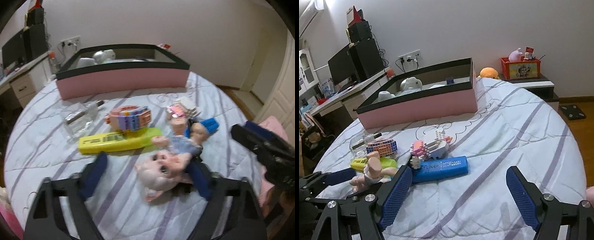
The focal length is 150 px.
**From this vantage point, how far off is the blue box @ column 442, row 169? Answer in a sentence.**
The blue box @ column 442, row 169 appears at a camera distance of 15.8 cm.

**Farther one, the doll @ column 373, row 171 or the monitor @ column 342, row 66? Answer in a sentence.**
Of the doll @ column 373, row 171 and the monitor @ column 342, row 66, the one with the larger depth is the monitor.

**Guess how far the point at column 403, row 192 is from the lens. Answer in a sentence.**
The point at column 403, row 192 sits 9.3 cm from the camera.

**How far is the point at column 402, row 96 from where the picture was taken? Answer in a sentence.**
In this image, the depth of the point at column 402, row 96 is roughly 26.8 cm.

